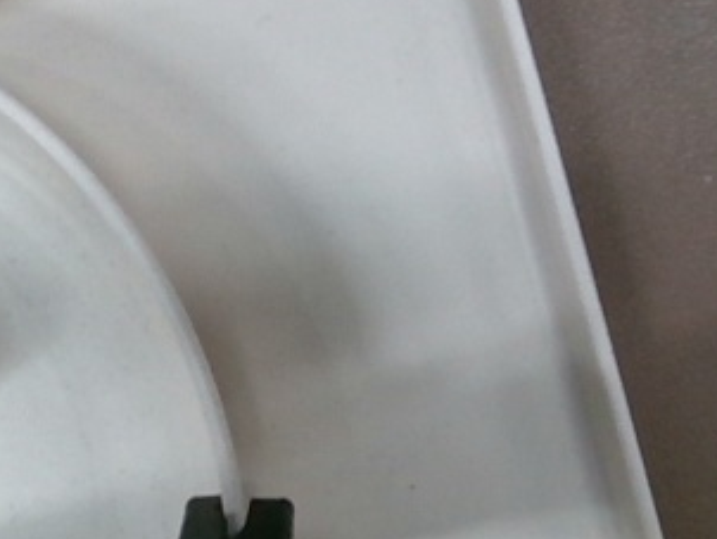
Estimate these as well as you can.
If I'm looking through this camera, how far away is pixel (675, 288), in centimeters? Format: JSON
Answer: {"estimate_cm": 17.0}
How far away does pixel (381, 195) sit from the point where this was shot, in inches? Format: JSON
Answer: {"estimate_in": 6.8}
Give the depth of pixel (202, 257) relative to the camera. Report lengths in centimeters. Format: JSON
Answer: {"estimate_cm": 17.8}
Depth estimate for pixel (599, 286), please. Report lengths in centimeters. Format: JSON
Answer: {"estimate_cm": 17.2}
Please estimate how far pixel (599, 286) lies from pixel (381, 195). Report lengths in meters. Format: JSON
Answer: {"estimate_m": 0.043}
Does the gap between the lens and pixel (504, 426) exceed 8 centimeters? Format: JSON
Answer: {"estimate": true}
